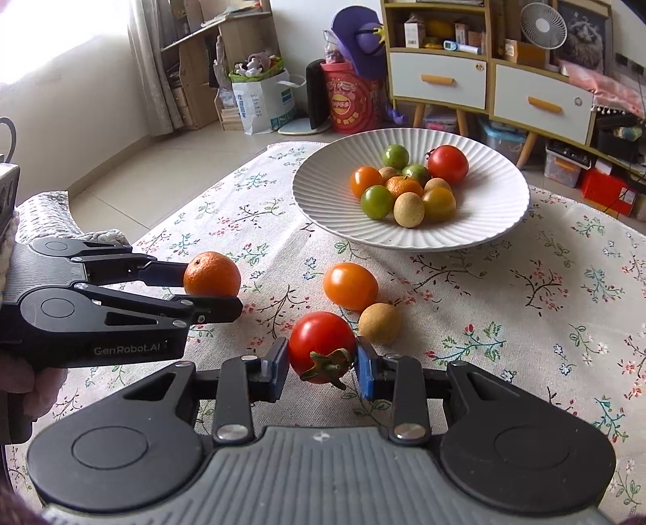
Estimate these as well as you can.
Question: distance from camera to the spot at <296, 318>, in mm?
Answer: About 204 mm.

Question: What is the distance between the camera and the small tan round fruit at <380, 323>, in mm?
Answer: About 164 mm.

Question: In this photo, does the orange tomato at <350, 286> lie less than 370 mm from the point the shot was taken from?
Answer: Yes.

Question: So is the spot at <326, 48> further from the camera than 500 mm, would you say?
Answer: Yes.

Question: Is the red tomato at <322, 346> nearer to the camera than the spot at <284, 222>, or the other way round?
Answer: The red tomato at <322, 346>.

